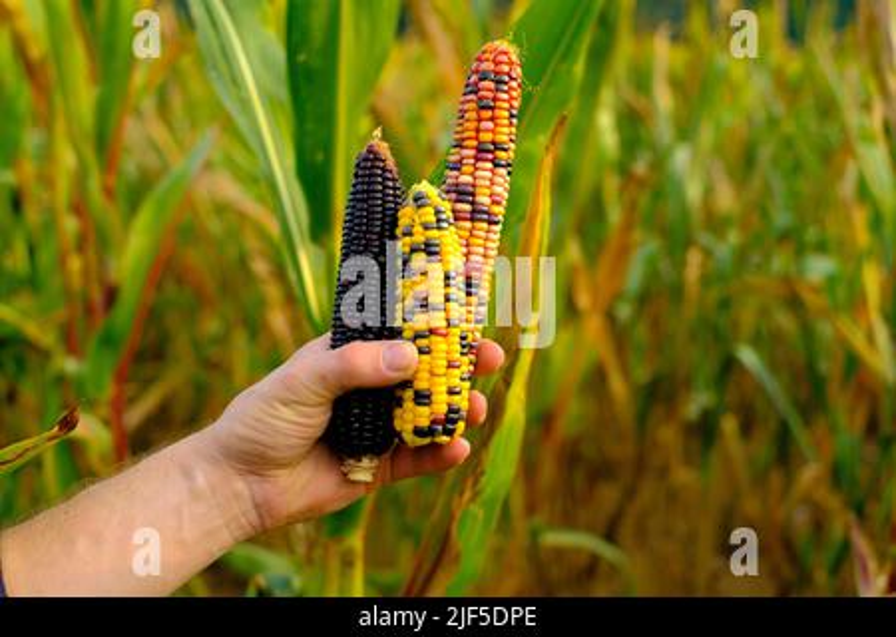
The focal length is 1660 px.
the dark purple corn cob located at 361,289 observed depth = 855 mm.
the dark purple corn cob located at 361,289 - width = 31 mm.
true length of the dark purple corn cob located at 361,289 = 180 mm.
